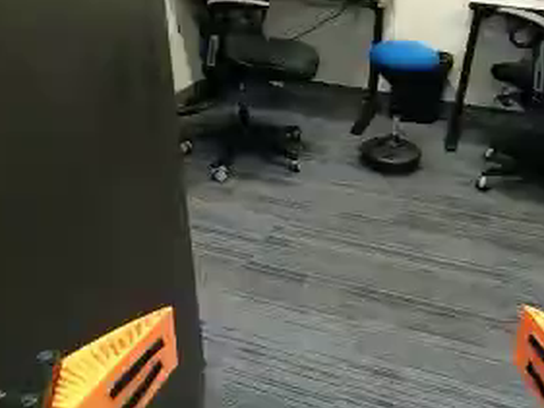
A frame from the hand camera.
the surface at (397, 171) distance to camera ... 90 in
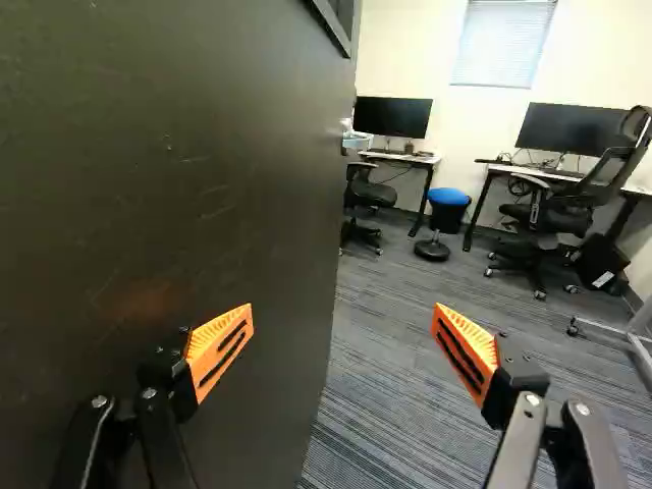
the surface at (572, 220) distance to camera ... 63 in
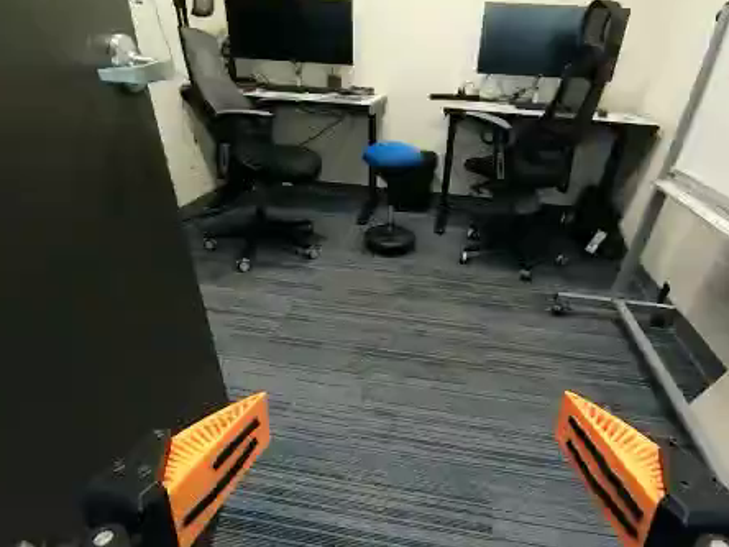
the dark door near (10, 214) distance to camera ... 17 in
